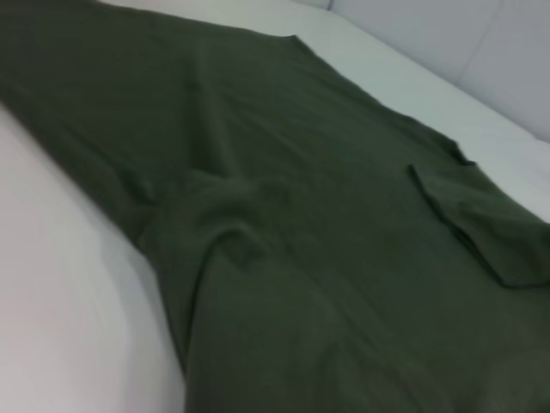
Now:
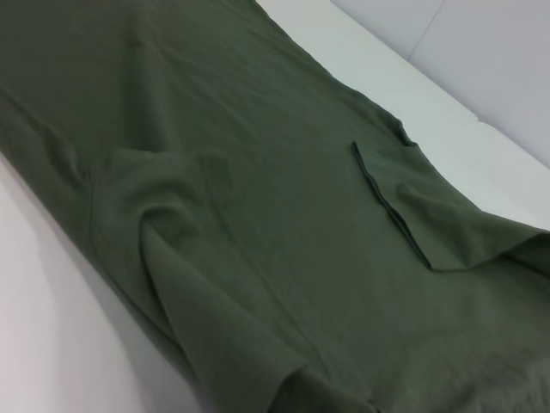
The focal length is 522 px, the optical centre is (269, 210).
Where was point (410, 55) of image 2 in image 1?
[458, 81]
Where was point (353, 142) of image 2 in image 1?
[410, 164]
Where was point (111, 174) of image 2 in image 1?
[180, 202]
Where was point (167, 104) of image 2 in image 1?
[226, 138]
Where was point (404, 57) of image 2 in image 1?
[452, 83]
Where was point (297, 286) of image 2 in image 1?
[367, 302]
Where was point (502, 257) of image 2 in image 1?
out of view
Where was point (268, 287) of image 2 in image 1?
[338, 304]
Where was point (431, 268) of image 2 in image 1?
[504, 284]
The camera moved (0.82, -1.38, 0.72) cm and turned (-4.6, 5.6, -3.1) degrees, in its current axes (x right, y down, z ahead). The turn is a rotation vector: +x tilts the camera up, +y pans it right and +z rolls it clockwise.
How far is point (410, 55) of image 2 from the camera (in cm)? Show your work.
Same point in image 1: (458, 81)
Lens distortion: small
Corrected for the turn = (458, 81) rotated by (4.6, -5.6, 3.1) degrees = (413, 49)
Disparity in y = 49 − 55 = -6 px, too small to triangulate
Depth ≈ 101.4 cm
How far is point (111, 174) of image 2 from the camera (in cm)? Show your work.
Same point in image 1: (180, 202)
Lens distortion: small
Corrected for the turn = (180, 202) rotated by (4.6, -5.6, 3.1) degrees = (128, 153)
Disparity in y = 153 − 174 = -21 px
Pixels from centre = 153 − 210 = -57 px
Depth = (focal length × move down − pixels from centre × move ahead) ÷ disparity = (522 × (-1.38) − (-57) × 0.72) ÷ (-21) = (-720.36 − (-41.04)) ÷ (-21) = -679.32 ÷ (-21) = 32.3 cm
